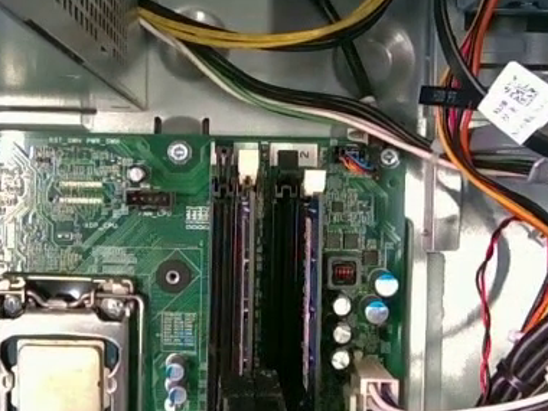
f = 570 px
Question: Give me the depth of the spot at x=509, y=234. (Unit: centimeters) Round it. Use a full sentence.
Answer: The range from the camera to the spot at x=509, y=234 is 22 cm.

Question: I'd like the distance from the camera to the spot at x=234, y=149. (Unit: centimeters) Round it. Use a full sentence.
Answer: The spot at x=234, y=149 appears at a camera distance of 19 cm.

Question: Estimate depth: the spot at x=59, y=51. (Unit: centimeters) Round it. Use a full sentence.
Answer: The distance from the camera to the spot at x=59, y=51 is 10 cm.

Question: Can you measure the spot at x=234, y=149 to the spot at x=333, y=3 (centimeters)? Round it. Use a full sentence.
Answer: The real-world distance between the spot at x=234, y=149 and the spot at x=333, y=3 is approximately 7 cm.

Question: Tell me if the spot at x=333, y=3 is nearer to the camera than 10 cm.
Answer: no

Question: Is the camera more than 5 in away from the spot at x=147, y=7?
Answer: yes

